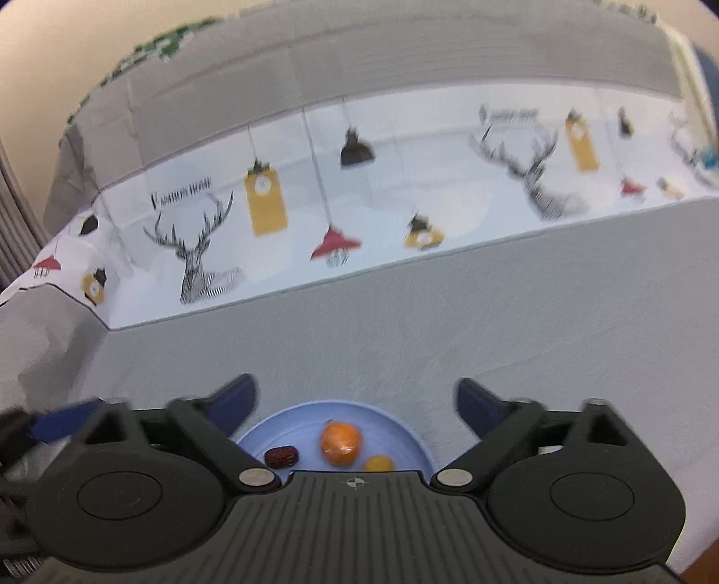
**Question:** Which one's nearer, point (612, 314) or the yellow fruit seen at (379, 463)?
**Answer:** yellow fruit seen at (379, 463)

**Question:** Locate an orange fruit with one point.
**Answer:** (340, 443)

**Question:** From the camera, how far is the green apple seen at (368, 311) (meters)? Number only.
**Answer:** no green apple in view

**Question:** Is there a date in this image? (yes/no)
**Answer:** yes

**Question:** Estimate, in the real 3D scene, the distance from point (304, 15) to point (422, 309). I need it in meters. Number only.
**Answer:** 0.530

